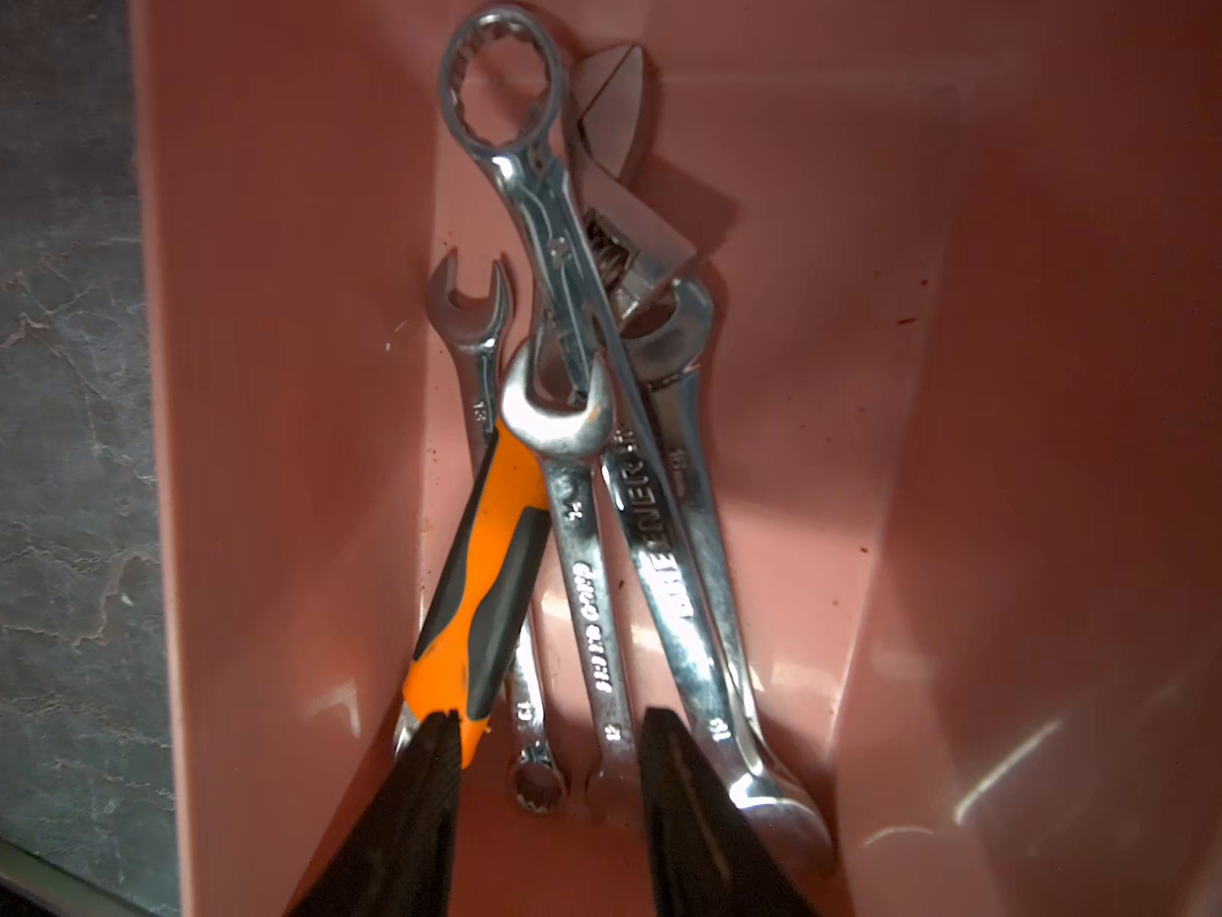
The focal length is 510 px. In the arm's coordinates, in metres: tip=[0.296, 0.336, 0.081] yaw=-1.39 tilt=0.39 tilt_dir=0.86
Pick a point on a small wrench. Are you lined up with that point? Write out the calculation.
Small wrench: at (564, 437)
Going straight down, the gripper lands at: (596, 601)
Offset right in the image ≈ -0.008 m
Offset up in the image ≈ 0.047 m
Image right, in the arm's axes = (cos(yaw), sin(yaw)) = (cos(-1.39), sin(-1.39)) = (0.180, -0.984)
Image up, in the arm's axes = (-sin(yaw), cos(yaw)) = (0.984, 0.180)
Move = offset right × image right + offset up × image up = -0.008 × (0.180, -0.984) + 0.047 × (0.984, 0.180) = (0.045, 0.016) m
New position = tip + move = (0.296, 0.336) + (0.045, 0.016) = (0.341, 0.352) m
Length of the move = √(0.045² + 0.016²) = 0.048 m
Lined up (within 0.02 m)? 0.048 ≥ 0.02, so no
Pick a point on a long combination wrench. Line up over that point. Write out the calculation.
Long combination wrench: at (524, 166)
Going straight down, the gripper lands at: (596, 601)
Offset right in the image ≈ -0.019 m
Offset up in the image ≈ 0.109 m
Image right, in the arm's axes = (cos(yaw), sin(yaw)) = (cos(-1.39), sin(-1.39)) = (0.180, -0.984)
Image up, in the arm's axes = (-sin(yaw), cos(yaw)) = (0.984, 0.180)
Move = offset right × image right + offset up × image up = -0.019 × (0.180, -0.984) + 0.109 × (0.984, 0.180) = (0.104, 0.038) m
New position = tip + move = (0.296, 0.336) + (0.104, 0.038) = (0.400, 0.374) m
Length of the move = √(0.104² + 0.038²) = 0.111 m
Already lined up (within 0.02 m)? 0.111 ≥ 0.02, so no
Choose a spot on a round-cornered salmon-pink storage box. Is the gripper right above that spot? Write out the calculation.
Round-cornered salmon-pink storage box: at (885, 122)
Going straight down, the gripper lands at: (596, 601)
Offset right in the image ≈ 0.065 m
Offset up in the image ≈ 0.118 m
Image right, in the arm's axes = (cos(yaw), sin(yaw)) = (cos(-1.39), sin(-1.39)) = (0.180, -0.984)
Image up, in the arm's axes = (-sin(yaw), cos(yaw)) = (0.984, 0.180)
Move = offset right × image right + offset up × image up = 0.065 × (0.180, -0.984) + 0.118 × (0.984, 0.180) = (0.128, -0.043) m
New position = tip + move = (0.296, 0.336) + (0.128, -0.043) = (0.424, 0.293) m
Length of the move = √(0.128² + (-0.043)²) = 0.135 m
Lined up (within 0.02 m)? 0.135 ≥ 0.02, so no
